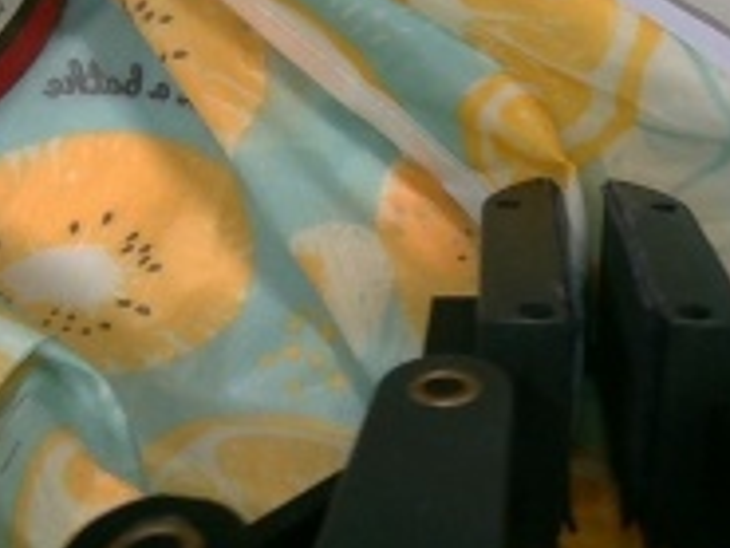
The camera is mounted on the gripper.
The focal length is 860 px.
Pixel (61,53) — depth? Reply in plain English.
Pixel (61,53) sits about 13.3 centimeters away.
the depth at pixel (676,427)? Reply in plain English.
It's roughly 7.1 centimeters from the lens.
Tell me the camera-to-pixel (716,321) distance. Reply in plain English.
Somewhere near 6.9 centimeters.
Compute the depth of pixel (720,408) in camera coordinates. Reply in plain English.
It's about 6.9 centimeters away.
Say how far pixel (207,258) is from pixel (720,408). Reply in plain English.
Somewhere around 7.1 centimeters.
